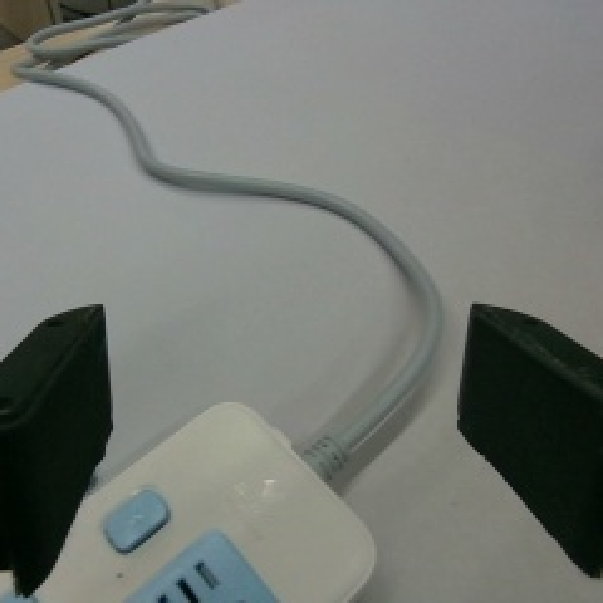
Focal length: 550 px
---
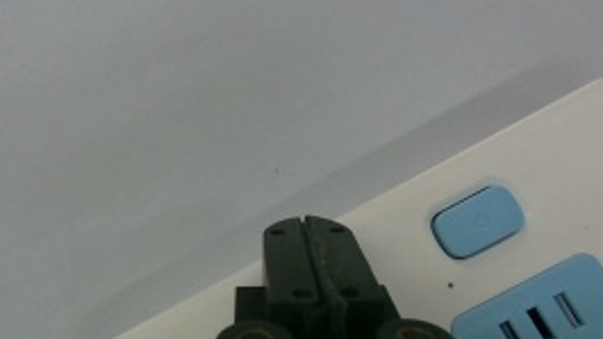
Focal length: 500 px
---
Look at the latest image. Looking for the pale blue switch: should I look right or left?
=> Right
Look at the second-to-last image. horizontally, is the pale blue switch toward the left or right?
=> Left
